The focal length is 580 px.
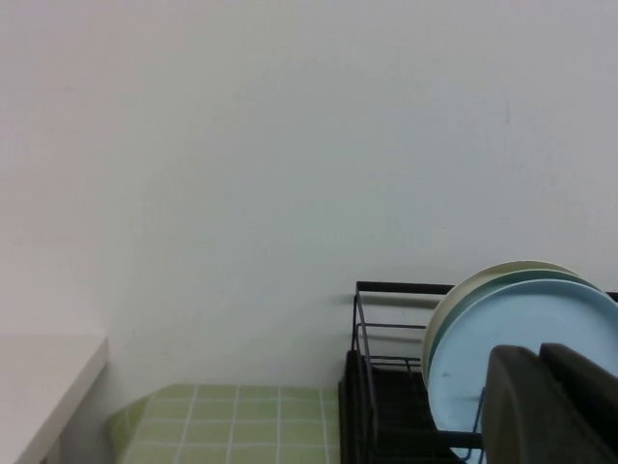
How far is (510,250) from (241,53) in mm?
379

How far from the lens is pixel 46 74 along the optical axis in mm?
633

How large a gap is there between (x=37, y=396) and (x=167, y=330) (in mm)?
165

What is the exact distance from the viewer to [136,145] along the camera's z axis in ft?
2.149

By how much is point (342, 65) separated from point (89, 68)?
0.271 metres

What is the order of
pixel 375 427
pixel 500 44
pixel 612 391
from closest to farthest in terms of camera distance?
pixel 612 391 < pixel 375 427 < pixel 500 44

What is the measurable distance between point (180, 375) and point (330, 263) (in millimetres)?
241

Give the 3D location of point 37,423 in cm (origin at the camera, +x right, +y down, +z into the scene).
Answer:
(-25.7, 17.6, 56.3)

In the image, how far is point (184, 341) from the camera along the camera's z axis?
2.386 ft

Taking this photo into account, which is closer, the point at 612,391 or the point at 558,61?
the point at 612,391

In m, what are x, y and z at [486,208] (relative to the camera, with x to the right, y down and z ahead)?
(0.208, -0.037, 0.674)

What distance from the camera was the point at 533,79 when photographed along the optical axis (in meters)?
0.630

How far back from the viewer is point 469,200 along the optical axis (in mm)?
671

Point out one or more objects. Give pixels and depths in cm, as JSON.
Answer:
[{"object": "rack", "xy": [372, 407], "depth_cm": 44.2}]

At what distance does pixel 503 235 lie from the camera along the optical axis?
683 mm

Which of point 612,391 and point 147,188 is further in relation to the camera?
point 147,188

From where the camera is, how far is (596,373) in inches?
3.85

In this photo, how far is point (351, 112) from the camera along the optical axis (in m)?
0.642
